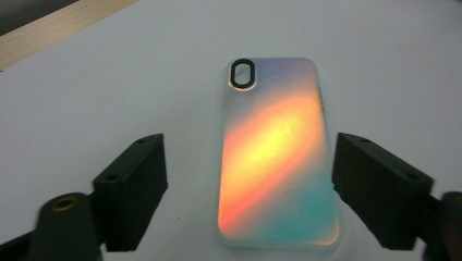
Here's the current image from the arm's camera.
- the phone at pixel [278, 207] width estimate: 7.4 cm
